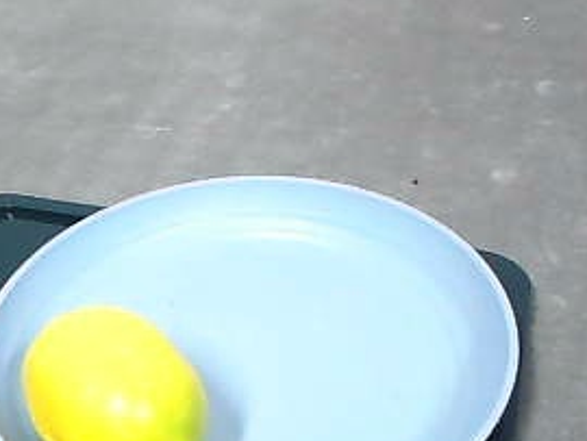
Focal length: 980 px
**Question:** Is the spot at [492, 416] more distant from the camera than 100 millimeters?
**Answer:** yep

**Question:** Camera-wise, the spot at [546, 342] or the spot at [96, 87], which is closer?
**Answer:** spot at [546, 342]

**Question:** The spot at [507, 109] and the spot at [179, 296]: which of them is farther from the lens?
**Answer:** spot at [507, 109]

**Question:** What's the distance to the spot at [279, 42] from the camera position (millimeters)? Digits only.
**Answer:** 611

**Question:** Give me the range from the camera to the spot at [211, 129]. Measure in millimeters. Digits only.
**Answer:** 535

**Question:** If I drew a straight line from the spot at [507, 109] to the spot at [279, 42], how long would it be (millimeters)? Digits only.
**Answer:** 149

